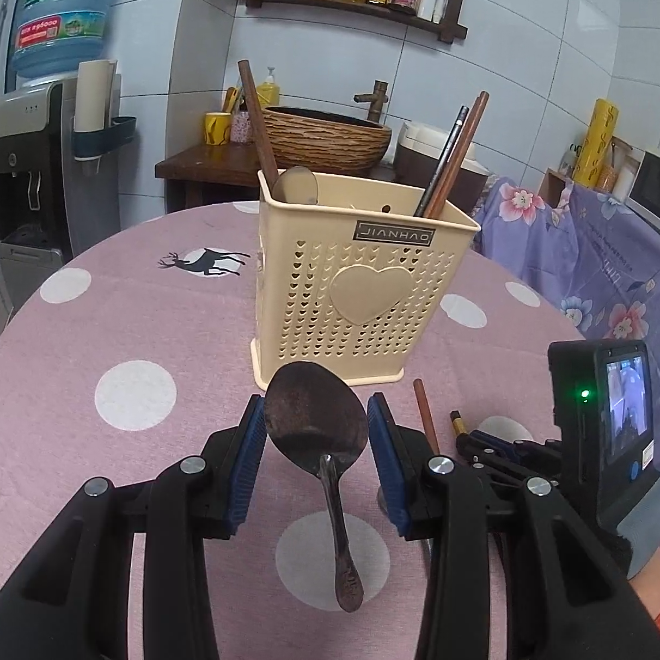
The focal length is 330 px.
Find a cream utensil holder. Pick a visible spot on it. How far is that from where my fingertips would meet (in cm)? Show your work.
Where the fingertips would meet: pixel (317, 404), depth: about 13.1 cm
Cream utensil holder: pixel (361, 290), depth: about 20.7 cm
Forward = object depth - fingertip depth = 20.7 - 13.1 = 7.6 cm
Right of the fingertips: about 2.7 cm
Down from the fingertips: about -5.2 cm
Distance = sqrt(forward^2 + right^2 + down^2) = sqrt(7.6^2 + 2.7^2 + (-5.2)^2) = 9.6 cm
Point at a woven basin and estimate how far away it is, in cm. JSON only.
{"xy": [328, 138], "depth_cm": 68.4}
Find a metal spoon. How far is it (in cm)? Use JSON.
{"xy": [317, 432], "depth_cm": 10.8}
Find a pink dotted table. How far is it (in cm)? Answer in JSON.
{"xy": [154, 334], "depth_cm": 28.0}
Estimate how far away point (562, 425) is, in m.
0.116
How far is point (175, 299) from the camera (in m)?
0.321
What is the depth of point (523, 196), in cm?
69.6
